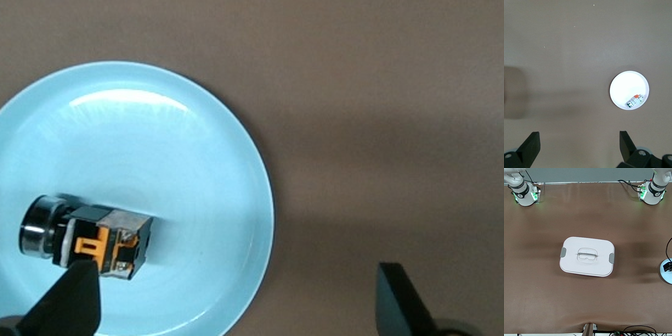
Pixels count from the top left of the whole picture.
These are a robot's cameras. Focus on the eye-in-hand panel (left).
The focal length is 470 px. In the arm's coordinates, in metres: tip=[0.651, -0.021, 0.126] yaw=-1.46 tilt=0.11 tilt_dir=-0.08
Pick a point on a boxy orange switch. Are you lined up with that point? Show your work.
Boxy orange switch: pixel (95, 239)
Spot straight below the gripper: (246, 216)
Offset right in the image ≈ -0.083 m
Offset up in the image ≈ -0.005 m
Image right, in the arm's axes = (cos(yaw), sin(yaw)) = (cos(-1.46), sin(-1.46)) = (0.111, -0.994)
Image up, in the arm's axes = (-sin(yaw), cos(yaw)) = (0.994, 0.111)
Move = offset right · image right + offset up · image up = -0.083 · (0.111, -0.994) + (-0.005) · (0.994, 0.111) = (-0.014, 0.082) m
New position = tip + move = (0.651, -0.021) + (-0.014, 0.082) = (0.637, 0.061) m
Distance to move = √((-0.014)² + 0.082²) = 0.083 m
Lined up (within 0.02 m)? 0.083 ≥ 0.02, so no
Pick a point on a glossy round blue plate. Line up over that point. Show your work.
Glossy round blue plate: pixel (192, 141)
Spot straight below the gripper: (246, 216)
Offset right in the image ≈ -0.032 m
Offset up in the image ≈ 0.046 m
Image right, in the arm's axes = (cos(yaw), sin(yaw)) = (cos(-1.46), sin(-1.46)) = (0.111, -0.994)
Image up, in the arm's axes = (-sin(yaw), cos(yaw)) = (0.994, 0.111)
Move = offset right · image right + offset up · image up = -0.032 · (0.111, -0.994) + 0.046 · (0.994, 0.111) = (0.042, 0.037) m
New position = tip + move = (0.651, -0.021) + (0.042, 0.037) = (0.693, 0.016) m
Distance to move = √(0.042² + 0.037²) = 0.056 m
Already lined up (within 0.02 m)? 0.056 ≥ 0.02, so no
